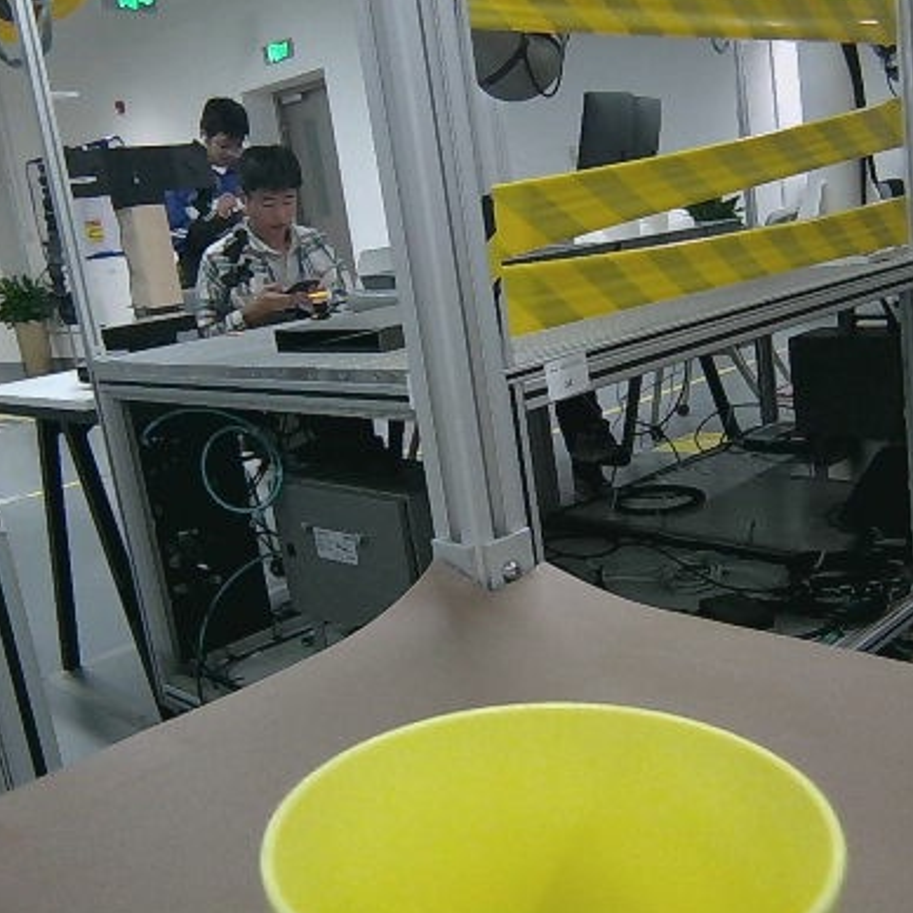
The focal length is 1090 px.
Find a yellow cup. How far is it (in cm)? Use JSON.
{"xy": [563, 850], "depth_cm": 19.8}
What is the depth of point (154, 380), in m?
2.021
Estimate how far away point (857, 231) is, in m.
2.050
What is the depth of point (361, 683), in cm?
42.3
